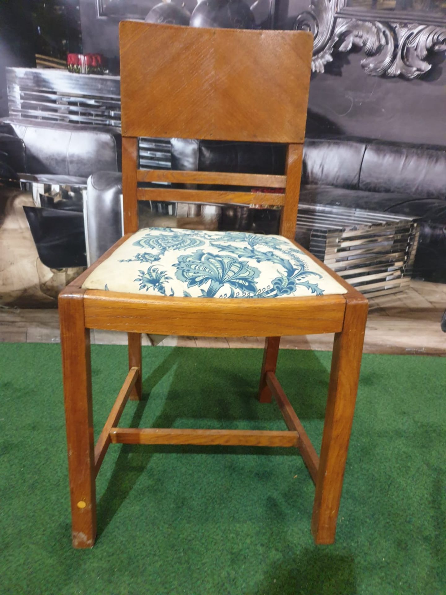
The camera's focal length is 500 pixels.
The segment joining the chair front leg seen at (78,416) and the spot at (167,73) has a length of 67.0 centimetres.
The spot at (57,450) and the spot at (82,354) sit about 41.0 centimetres from each other.
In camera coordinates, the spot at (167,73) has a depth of 99.4 centimetres.
